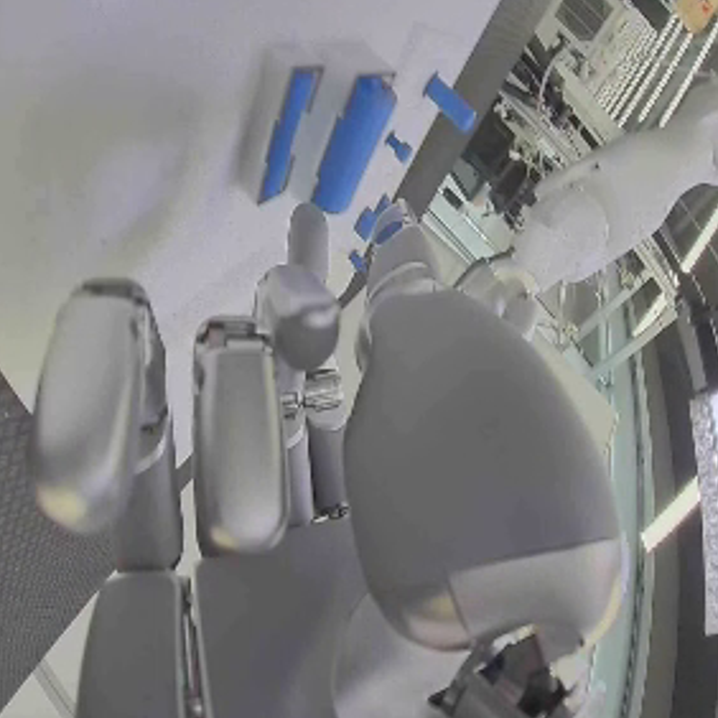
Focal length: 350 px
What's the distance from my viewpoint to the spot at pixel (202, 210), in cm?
~12.7 centimetres
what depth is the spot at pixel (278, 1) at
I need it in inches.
~3.4 inches
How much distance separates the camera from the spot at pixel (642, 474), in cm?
~203.8 centimetres
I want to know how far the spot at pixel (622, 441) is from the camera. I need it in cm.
~219.6 centimetres
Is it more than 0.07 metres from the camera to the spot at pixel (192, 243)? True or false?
True
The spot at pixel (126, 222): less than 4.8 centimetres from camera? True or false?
False
